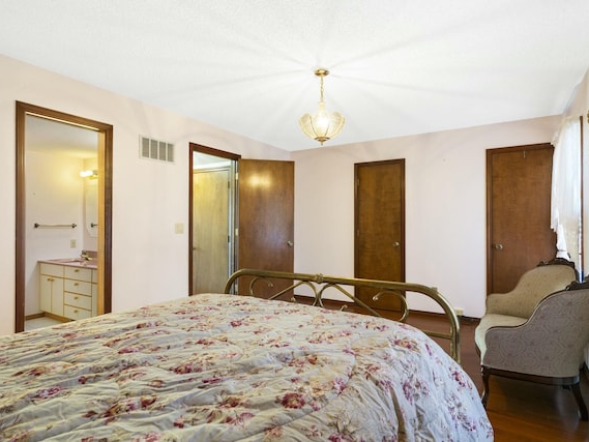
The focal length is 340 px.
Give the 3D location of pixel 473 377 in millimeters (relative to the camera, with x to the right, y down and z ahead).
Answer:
(1412, 1235, 2716)

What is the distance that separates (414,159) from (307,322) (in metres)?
3.57

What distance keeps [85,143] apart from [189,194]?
1644mm

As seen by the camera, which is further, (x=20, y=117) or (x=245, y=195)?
(x=245, y=195)

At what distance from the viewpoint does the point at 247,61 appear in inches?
97.4

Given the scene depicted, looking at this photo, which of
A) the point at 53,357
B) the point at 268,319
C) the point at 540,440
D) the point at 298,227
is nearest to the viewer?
the point at 53,357

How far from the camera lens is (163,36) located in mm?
2138

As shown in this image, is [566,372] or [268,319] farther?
[566,372]

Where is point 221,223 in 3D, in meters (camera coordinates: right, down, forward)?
(-1.06, 0.03, 4.83)

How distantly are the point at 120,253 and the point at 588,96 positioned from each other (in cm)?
411

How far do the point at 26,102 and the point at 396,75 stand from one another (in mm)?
2834

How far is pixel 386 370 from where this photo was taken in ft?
3.50

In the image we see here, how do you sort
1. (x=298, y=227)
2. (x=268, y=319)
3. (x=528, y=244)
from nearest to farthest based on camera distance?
1. (x=268, y=319)
2. (x=528, y=244)
3. (x=298, y=227)

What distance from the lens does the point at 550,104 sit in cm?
342

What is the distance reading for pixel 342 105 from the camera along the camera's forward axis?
3410 millimetres

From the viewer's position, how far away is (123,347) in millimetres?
1241

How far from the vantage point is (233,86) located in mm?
2940

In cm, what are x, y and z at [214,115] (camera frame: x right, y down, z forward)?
(-88, -117, 371)

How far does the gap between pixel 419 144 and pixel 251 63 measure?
9.22ft

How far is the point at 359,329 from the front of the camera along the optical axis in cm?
146

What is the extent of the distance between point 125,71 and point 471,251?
4.12 m

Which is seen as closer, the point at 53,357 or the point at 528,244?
the point at 53,357

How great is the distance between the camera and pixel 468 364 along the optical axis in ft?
9.66
